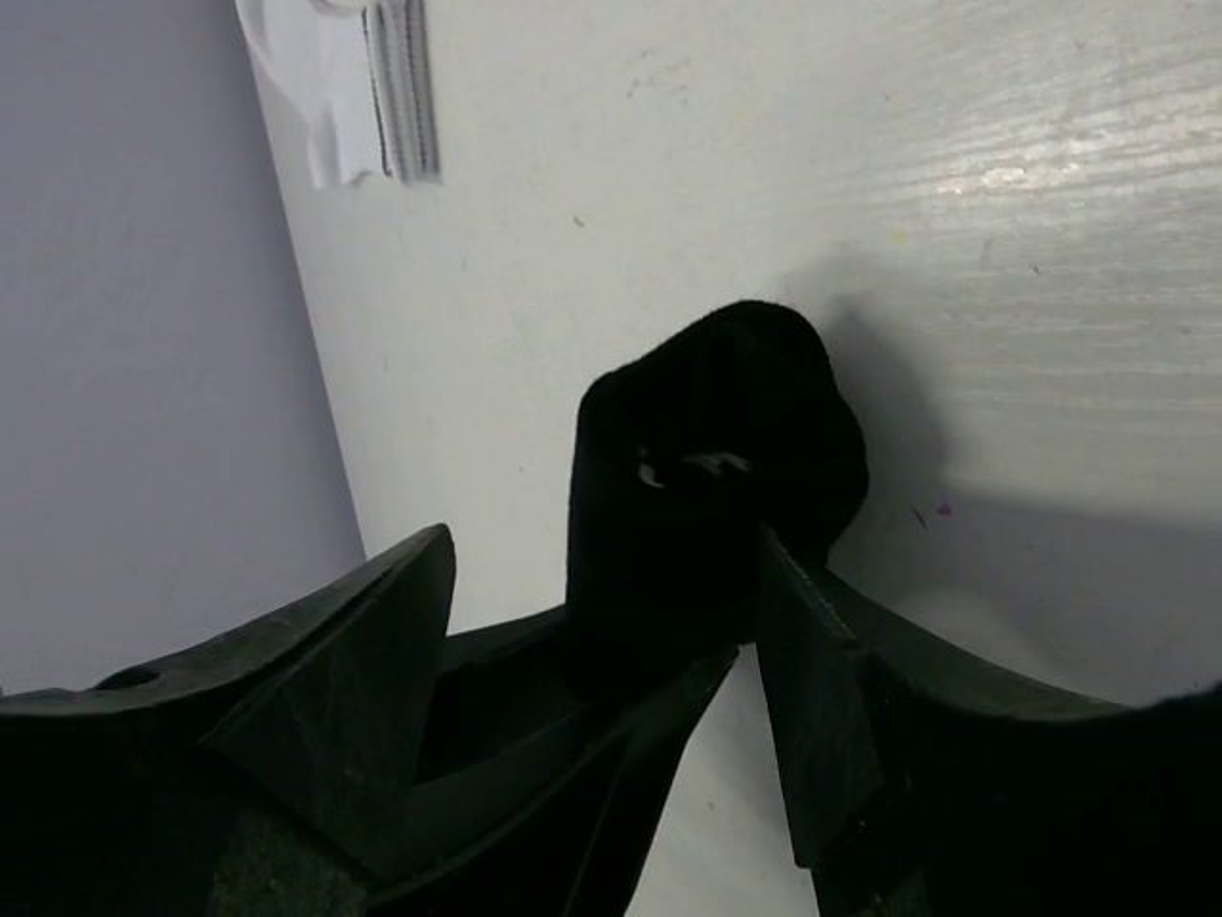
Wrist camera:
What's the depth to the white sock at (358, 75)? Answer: 36.1 centimeters.
